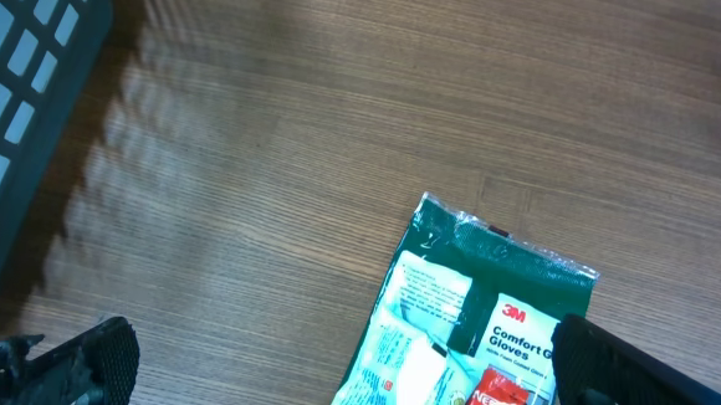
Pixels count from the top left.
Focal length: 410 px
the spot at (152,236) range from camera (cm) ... 28.3
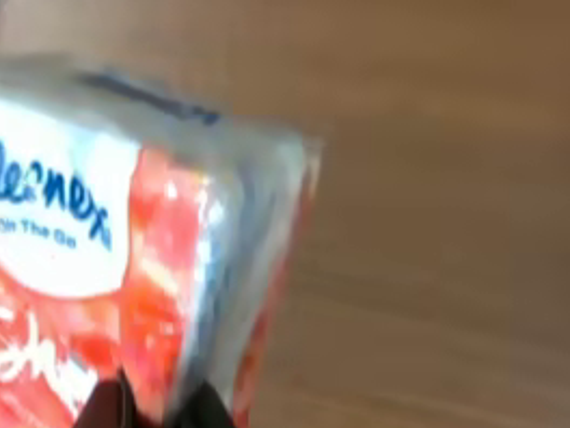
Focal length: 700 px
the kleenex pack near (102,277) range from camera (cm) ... 9.1
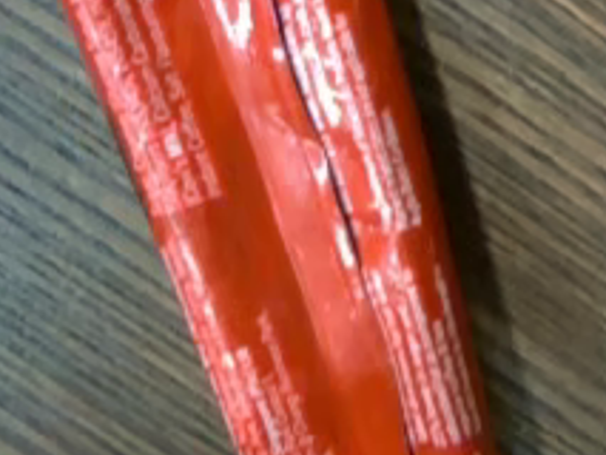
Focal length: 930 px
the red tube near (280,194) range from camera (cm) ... 8.4
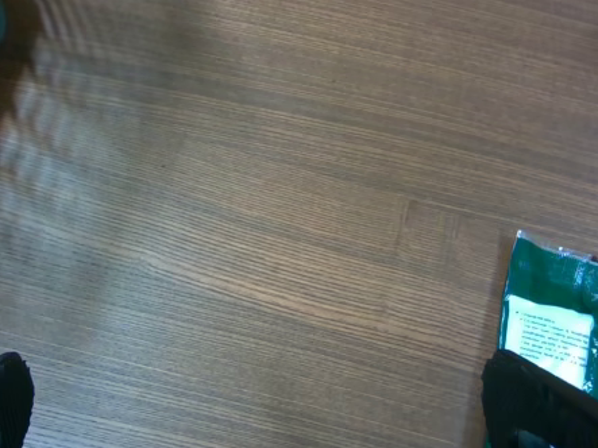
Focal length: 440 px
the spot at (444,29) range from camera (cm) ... 35.4
